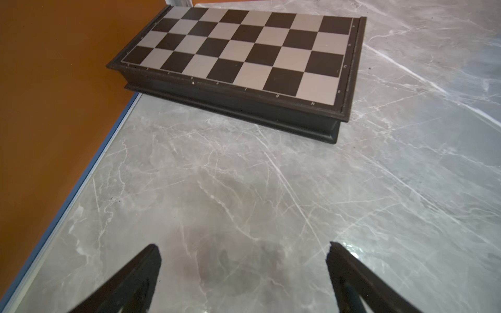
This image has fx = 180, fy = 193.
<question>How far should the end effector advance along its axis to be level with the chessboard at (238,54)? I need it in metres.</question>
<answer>0.185</answer>
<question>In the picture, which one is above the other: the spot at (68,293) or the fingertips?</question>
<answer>the fingertips</answer>
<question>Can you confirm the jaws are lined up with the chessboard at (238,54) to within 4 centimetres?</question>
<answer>no</answer>
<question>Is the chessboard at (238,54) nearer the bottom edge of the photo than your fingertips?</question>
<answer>no</answer>
